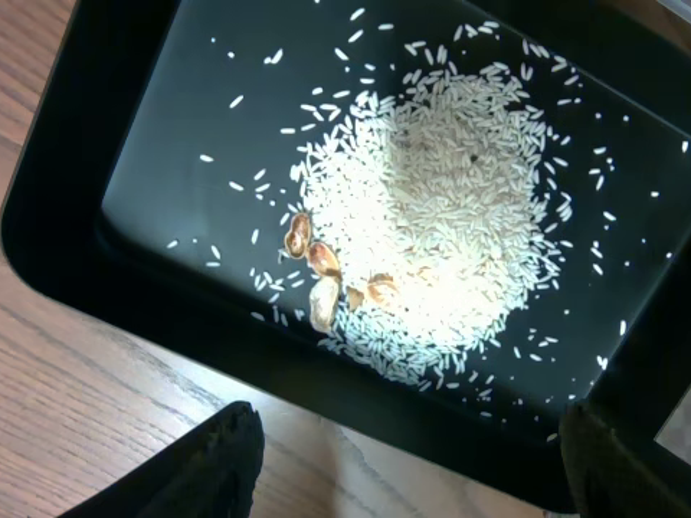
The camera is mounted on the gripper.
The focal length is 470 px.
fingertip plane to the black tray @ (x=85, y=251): 110 mm
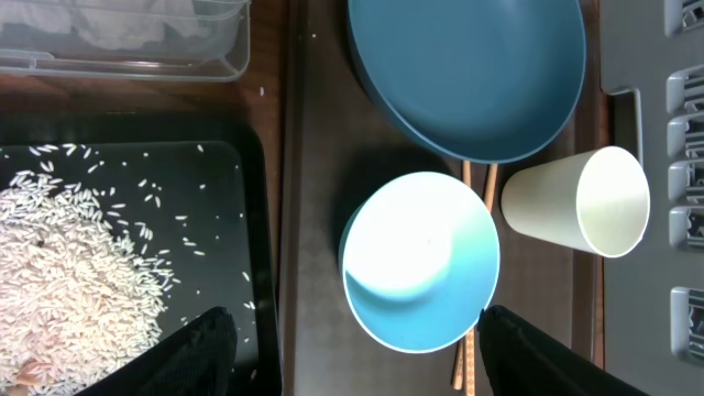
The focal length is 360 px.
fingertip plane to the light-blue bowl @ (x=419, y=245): 168 mm
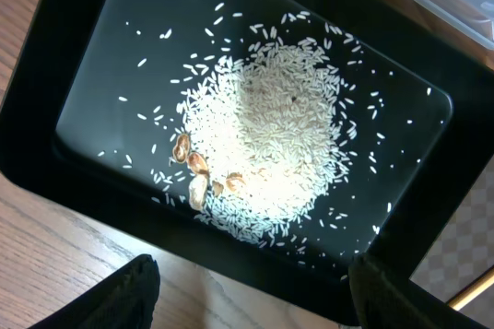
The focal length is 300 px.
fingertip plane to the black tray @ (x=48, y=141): 118 mm
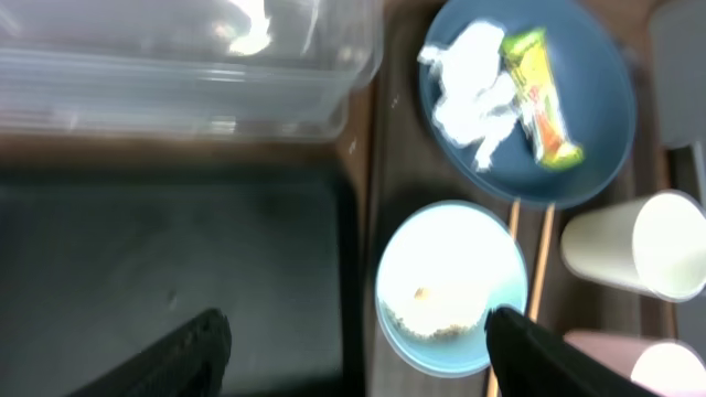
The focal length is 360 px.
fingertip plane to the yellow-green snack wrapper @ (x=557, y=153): 242 mm
